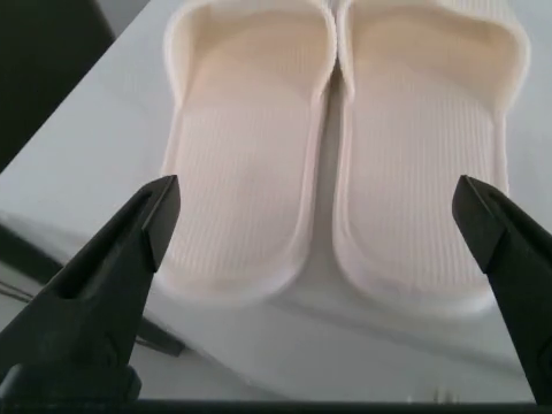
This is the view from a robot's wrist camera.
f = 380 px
Farther one, pixel [37, 174] or pixel [6, 97]?
(A) pixel [37, 174]
(B) pixel [6, 97]
B
Okay, pixel [100, 193] versus pixel [20, 104]: which one's closer to the camera?
(A) pixel [20, 104]
(B) pixel [100, 193]
B
Length of the straight line joining pixel [18, 174] and pixel [6, 97]?
(A) 0.228m
(B) 0.381m
A
Tell me the distance from the viewpoint to pixel [54, 182].
(A) 0.181m
(B) 0.474m
(C) 0.293m
(D) 0.765m
C
Depth of pixel [18, 174] from the viewer?
(A) 0.063m
(B) 0.138m
(C) 0.661m
(D) 0.303m
D
Give me the depth of pixel [51, 236].
(A) 0.276m
(B) 0.432m
A
Straight-line distance, pixel [100, 193] to pixel [20, 104]?
(A) 0.301m
(B) 2.723m
(C) 0.627m
(D) 1.307m
A
